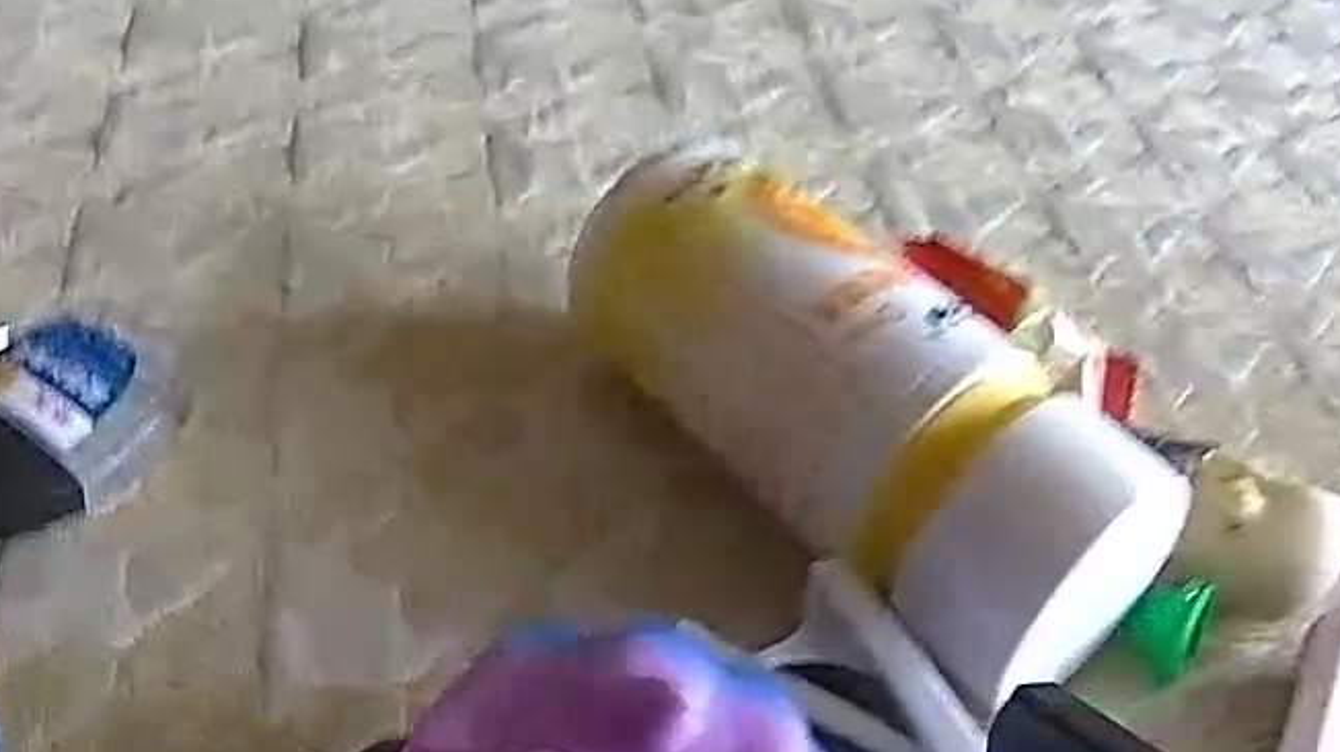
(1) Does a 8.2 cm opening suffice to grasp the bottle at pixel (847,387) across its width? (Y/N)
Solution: Y.
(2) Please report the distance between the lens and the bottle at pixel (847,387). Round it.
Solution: 23 cm.
